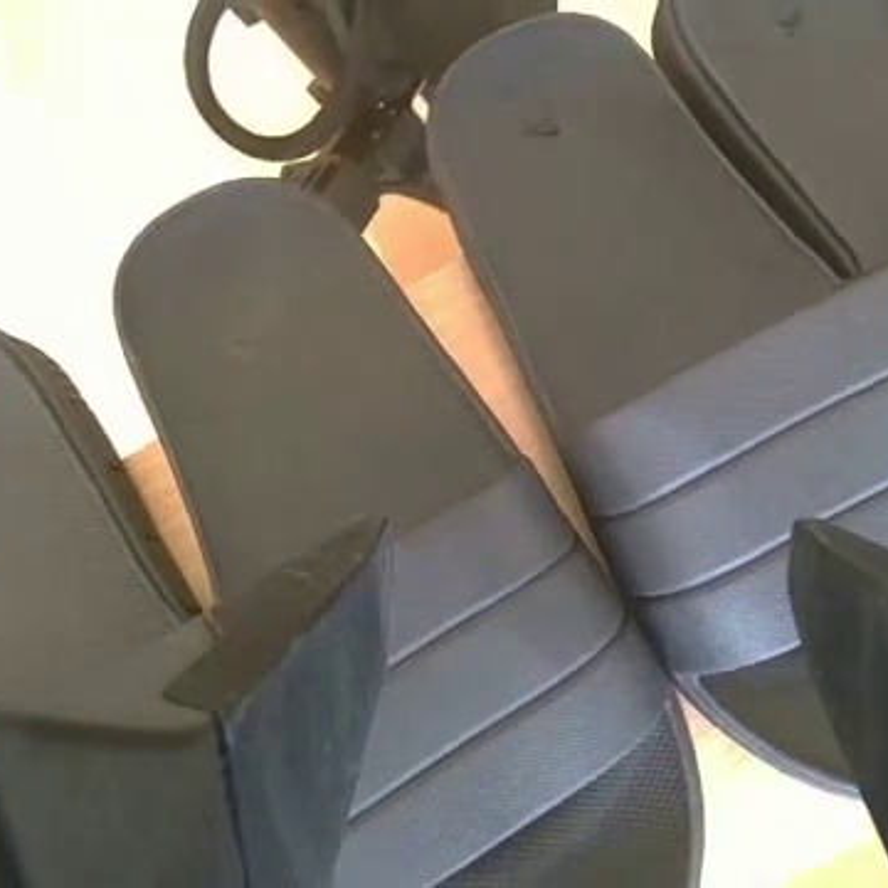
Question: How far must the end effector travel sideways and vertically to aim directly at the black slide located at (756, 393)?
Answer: 0.040 m right, 0.005 m up

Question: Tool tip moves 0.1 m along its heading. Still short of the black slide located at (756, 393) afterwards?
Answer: no

